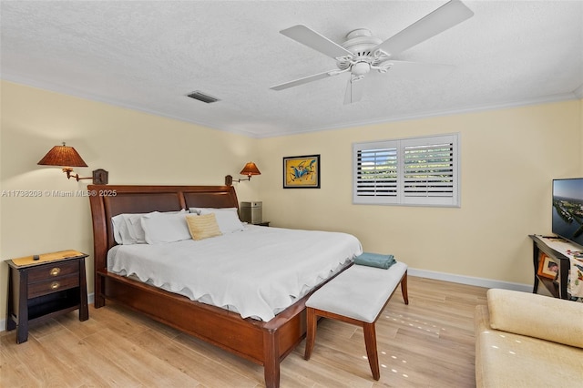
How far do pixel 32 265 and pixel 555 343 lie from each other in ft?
13.0

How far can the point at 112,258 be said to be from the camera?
10.2ft

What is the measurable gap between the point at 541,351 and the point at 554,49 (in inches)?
89.0

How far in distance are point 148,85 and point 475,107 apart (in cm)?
406

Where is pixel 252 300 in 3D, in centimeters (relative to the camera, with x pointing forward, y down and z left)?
(199, 76, 28)

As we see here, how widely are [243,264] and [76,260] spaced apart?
183 centimetres

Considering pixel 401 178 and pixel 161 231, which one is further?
pixel 401 178

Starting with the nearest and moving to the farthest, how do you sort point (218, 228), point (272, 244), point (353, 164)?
1. point (272, 244)
2. point (218, 228)
3. point (353, 164)

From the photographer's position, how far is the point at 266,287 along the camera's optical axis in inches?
79.9

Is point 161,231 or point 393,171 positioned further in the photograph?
point 393,171

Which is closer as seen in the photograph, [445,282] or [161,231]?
[161,231]

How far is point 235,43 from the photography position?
6.96ft

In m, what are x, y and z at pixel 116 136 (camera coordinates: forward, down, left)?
(3.54, -0.74, 2.24)

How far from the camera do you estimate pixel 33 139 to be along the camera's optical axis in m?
2.87

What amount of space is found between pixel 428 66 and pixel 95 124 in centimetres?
362

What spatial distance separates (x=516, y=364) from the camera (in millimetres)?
1374

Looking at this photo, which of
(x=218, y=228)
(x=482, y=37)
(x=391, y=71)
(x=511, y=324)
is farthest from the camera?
(x=218, y=228)

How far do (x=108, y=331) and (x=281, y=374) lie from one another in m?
1.79

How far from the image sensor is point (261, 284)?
6.64 ft

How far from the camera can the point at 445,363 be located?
2154 millimetres

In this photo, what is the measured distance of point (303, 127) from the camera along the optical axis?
5.05 meters

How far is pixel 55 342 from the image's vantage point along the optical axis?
2461 mm

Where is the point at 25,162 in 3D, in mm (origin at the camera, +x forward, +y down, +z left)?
(2818, -319, 2709)
